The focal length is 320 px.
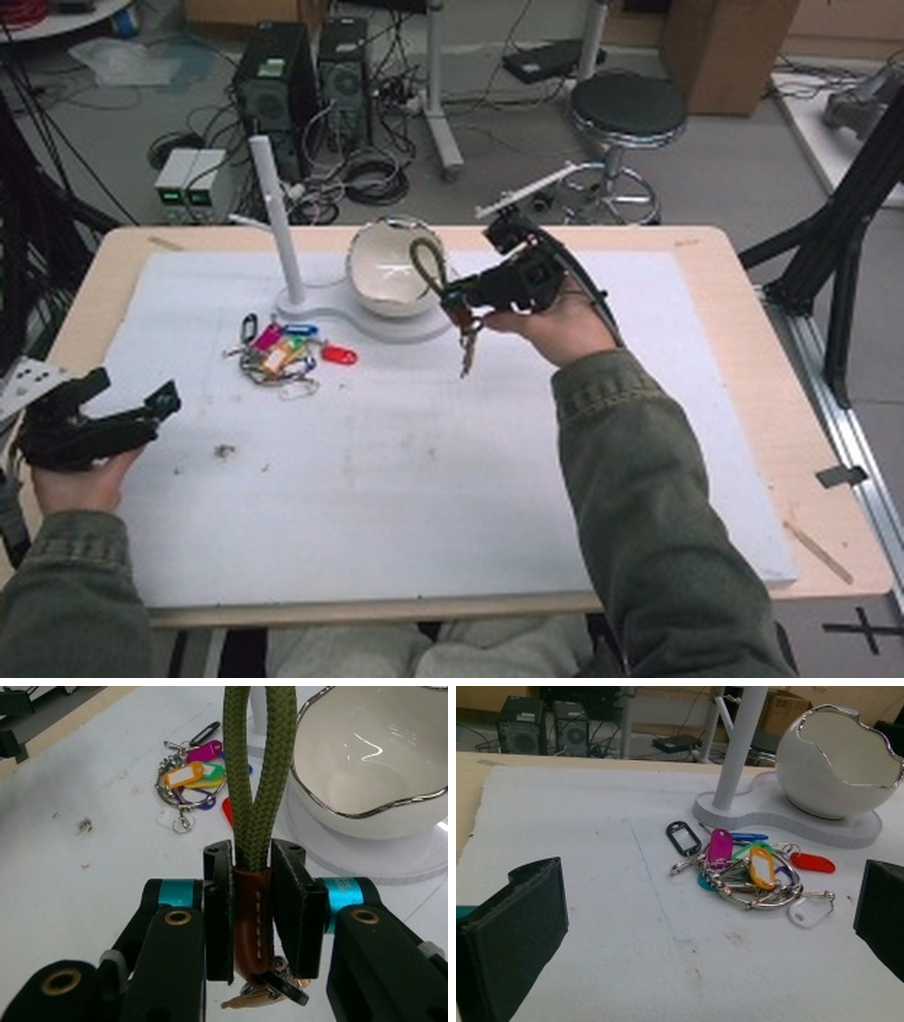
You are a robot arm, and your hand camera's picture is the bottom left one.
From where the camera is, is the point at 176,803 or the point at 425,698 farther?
the point at 176,803

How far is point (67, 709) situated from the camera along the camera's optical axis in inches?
62.13

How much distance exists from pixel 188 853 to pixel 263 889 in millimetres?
224

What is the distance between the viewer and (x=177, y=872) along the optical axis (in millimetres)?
311

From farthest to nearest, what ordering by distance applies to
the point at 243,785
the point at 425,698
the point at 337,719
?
1. the point at 337,719
2. the point at 425,698
3. the point at 243,785

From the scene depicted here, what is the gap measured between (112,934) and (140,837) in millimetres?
106

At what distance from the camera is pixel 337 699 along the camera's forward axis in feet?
0.84

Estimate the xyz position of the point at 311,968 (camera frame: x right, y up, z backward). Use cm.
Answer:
(2.3, -3.0, -8.3)

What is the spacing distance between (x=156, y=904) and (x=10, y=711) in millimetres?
390

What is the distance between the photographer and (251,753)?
355 mm

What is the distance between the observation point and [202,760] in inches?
14.16

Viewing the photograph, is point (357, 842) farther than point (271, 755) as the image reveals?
Yes

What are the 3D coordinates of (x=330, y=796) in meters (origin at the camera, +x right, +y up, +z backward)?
(0.097, 0.053, -0.291)

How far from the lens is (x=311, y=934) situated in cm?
7.9

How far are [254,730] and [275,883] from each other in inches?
11.81

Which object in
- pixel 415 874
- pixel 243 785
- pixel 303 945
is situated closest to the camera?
pixel 303 945

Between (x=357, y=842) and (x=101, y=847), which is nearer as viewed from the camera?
(x=357, y=842)

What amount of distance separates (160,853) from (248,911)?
241mm

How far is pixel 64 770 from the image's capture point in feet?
1.40

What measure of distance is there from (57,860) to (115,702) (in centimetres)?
26.6

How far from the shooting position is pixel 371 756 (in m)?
0.29

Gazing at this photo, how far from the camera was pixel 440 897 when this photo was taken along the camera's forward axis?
248mm

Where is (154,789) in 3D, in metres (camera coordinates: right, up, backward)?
(-0.082, 0.076, -0.370)
